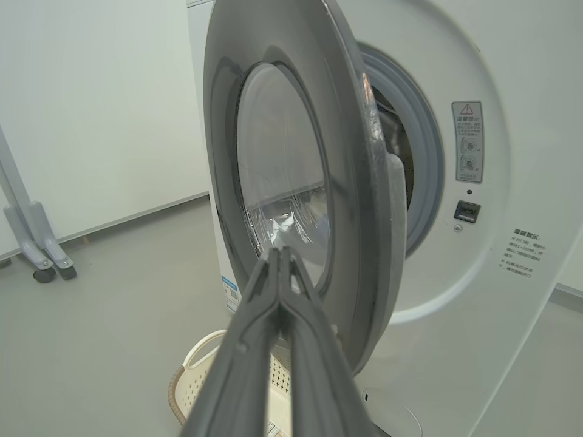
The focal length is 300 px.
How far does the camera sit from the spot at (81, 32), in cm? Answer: 91.4cm
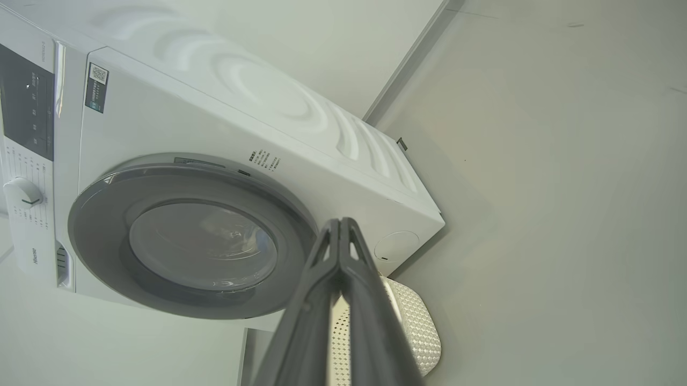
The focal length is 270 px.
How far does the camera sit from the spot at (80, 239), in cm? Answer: 39.2cm
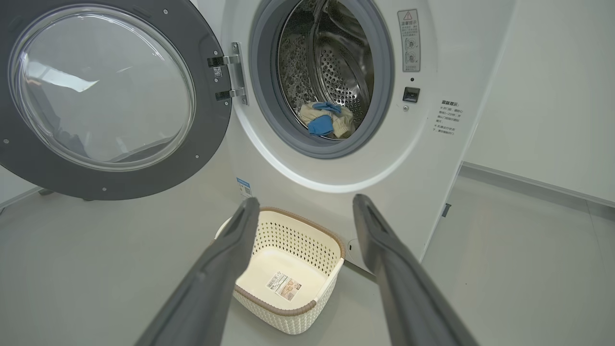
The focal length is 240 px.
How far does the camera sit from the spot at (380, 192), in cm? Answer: 46.0cm
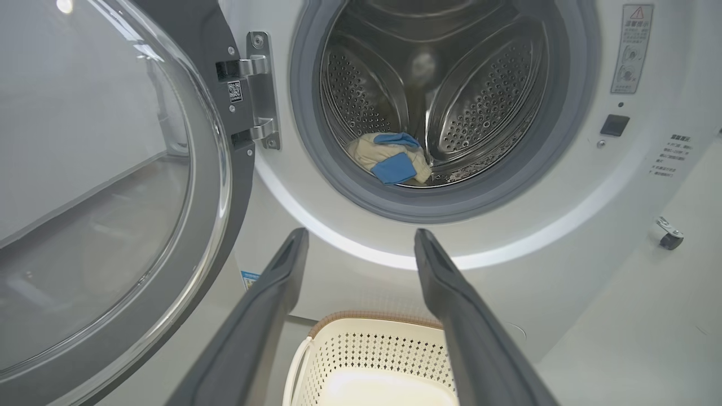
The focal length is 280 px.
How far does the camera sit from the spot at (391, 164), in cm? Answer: 46.7cm
